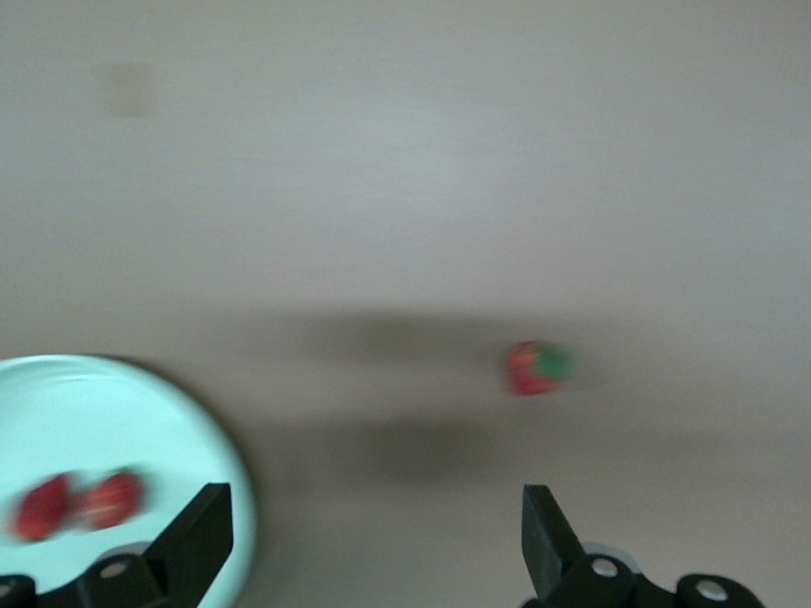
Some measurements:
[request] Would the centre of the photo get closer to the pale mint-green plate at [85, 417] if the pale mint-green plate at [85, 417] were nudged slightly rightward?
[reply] yes
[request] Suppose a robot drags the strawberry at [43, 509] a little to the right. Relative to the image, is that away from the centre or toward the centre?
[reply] toward the centre
